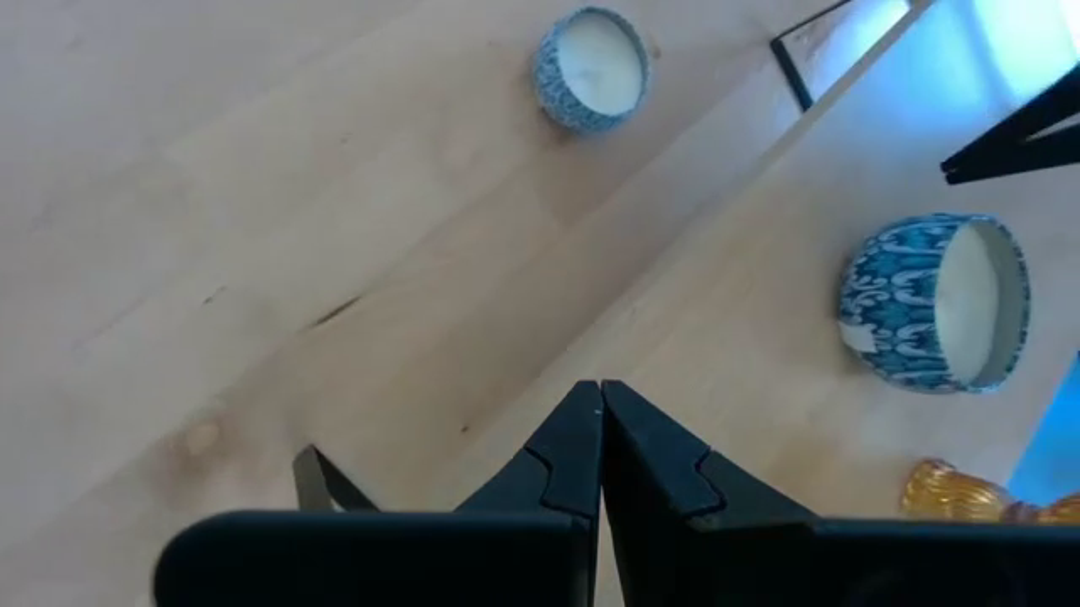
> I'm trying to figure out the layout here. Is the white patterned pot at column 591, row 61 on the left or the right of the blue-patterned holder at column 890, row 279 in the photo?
Left
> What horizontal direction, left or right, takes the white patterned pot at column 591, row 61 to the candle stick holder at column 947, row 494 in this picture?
Right
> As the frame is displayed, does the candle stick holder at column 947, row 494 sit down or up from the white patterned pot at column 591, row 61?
Down
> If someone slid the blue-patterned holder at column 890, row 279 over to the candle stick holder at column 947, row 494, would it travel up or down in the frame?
Down
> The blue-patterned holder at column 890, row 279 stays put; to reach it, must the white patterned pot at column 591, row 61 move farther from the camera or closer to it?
Closer
